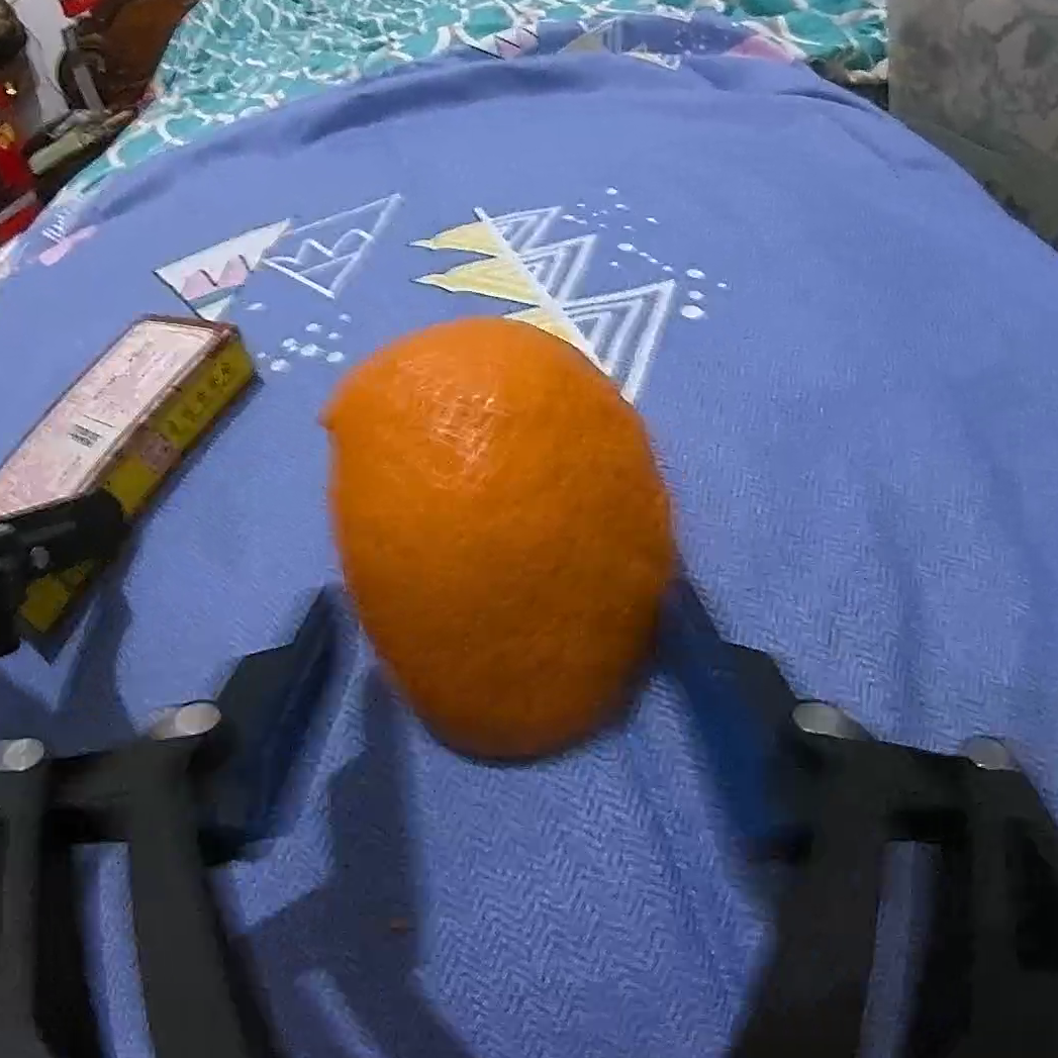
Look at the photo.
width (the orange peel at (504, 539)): 6.1 cm
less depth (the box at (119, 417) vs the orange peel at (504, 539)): The orange peel
